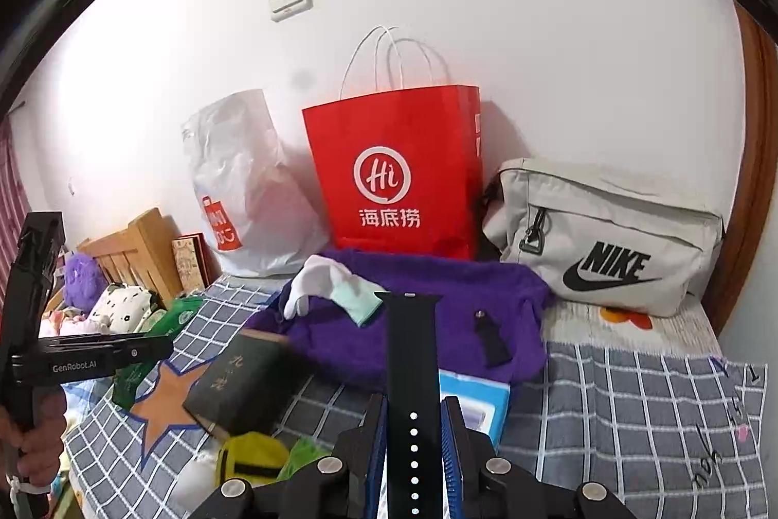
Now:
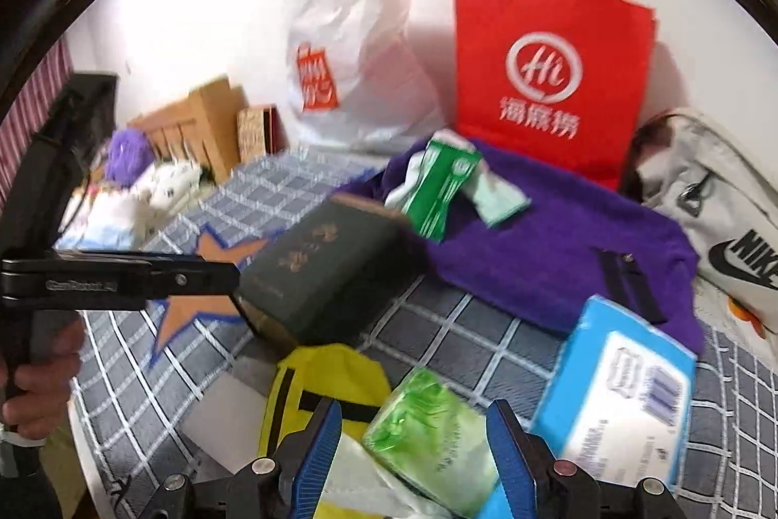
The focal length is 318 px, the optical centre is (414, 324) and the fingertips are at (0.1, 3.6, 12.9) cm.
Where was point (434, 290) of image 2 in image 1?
[319, 385]
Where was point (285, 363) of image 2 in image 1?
[223, 448]
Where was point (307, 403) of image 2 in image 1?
[238, 469]
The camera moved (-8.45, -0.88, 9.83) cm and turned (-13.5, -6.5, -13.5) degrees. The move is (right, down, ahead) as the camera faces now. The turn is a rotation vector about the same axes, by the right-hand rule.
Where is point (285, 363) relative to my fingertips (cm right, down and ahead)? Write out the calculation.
Same point in image 1: (223, 448)
Lens distortion: too large to triangulate
Depth: about 16.0 cm
Right of the camera: about -6.9 cm
Down from the camera: about 2.1 cm
From the fingertips = (right, down, depth) - fingertips = (-6.9, 2.1, 16.0) - (0.1, 3.6, 12.9) = (-7.0, -1.5, 3.1) cm
Is that point where the fingertips would close? no
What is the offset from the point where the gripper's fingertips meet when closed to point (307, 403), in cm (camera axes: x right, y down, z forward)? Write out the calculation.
Same point in image 1: (238, 469)
Lens distortion: too large to triangulate
Depth: about 15.5 cm
Right of the camera: about -5.6 cm
Down from the camera: about 4.1 cm
From the fingertips = (right, down, depth) - fingertips = (-5.6, 4.1, 15.5) - (0.1, 3.6, 12.9) = (-5.7, 0.5, 2.6) cm
Is that point where the fingertips would close? no
